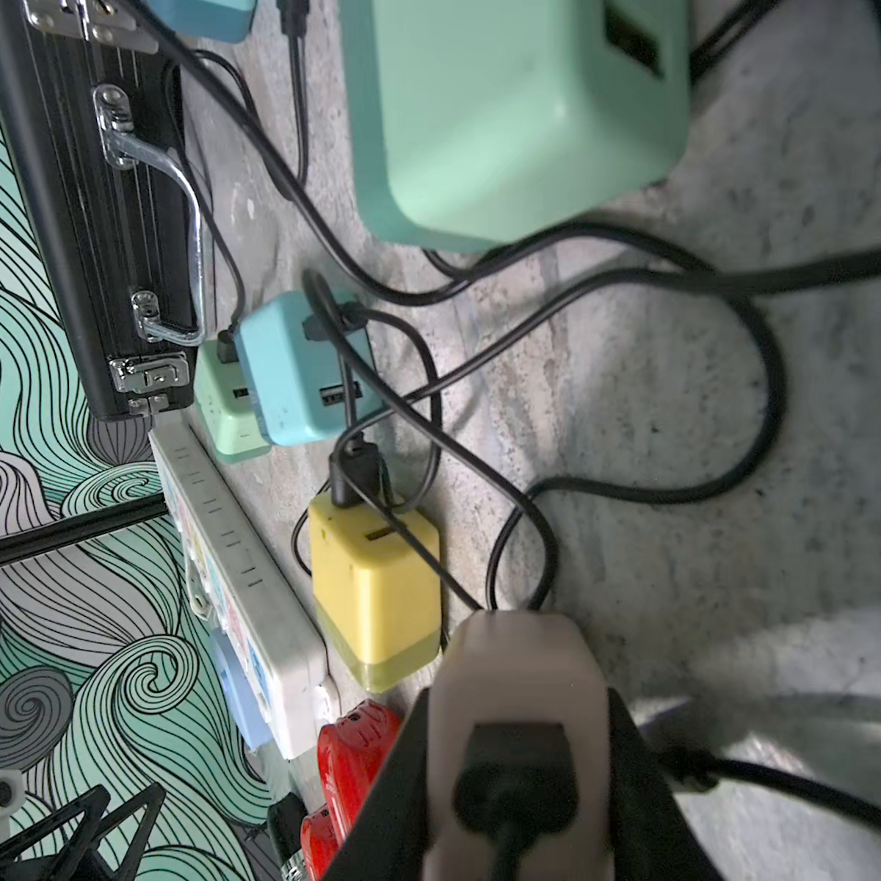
Prompt: How far off are the gripper fingertips from the pale pink charger at pixel <511, 672>? Roughly is fine. Reply in plain English.
Response: I'd put it at 3 cm.

